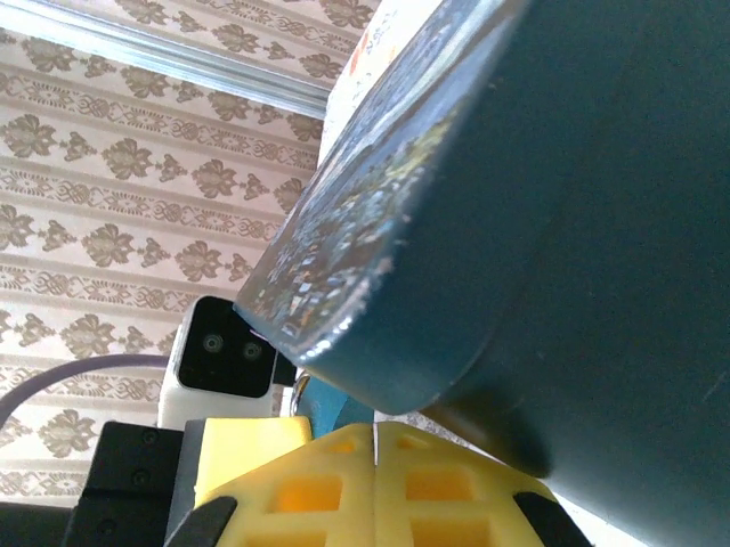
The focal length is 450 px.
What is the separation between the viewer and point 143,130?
0.718 m

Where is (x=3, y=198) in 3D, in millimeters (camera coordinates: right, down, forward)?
(-535, -109, 646)

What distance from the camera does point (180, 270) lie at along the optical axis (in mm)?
718

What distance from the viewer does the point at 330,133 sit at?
0.662 meters

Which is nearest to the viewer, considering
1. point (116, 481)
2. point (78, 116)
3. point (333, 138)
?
point (116, 481)

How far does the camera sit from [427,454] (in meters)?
0.075

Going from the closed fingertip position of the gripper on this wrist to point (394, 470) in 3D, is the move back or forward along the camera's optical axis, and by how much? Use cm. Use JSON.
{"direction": "back", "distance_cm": 2.3}

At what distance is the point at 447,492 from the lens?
72 millimetres

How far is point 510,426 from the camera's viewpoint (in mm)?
63

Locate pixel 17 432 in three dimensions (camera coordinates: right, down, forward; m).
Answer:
(-0.499, 0.227, 0.627)

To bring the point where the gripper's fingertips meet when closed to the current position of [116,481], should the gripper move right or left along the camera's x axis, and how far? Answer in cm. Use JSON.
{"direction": "left", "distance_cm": 8.9}

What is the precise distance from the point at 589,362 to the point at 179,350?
6.91 inches

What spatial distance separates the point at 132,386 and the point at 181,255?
0.216 meters

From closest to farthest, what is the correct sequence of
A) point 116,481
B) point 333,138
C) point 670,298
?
point 670,298
point 116,481
point 333,138

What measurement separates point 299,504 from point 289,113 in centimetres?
81.2

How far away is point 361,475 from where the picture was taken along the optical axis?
0.068 m

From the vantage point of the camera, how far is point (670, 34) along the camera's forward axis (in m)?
0.061

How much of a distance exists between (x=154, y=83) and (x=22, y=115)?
19.6 cm

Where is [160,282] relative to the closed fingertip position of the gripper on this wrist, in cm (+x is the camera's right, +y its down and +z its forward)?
(-33.3, -2.1, 61.3)

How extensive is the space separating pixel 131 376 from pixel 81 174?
1.056 ft

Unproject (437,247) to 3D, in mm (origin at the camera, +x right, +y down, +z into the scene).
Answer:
(8, -3, 53)

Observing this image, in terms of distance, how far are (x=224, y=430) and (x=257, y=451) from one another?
14mm

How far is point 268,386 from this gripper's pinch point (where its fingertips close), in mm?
122

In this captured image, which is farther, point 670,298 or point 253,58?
point 253,58

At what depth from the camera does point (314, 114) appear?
811mm

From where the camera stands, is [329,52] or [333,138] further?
[329,52]
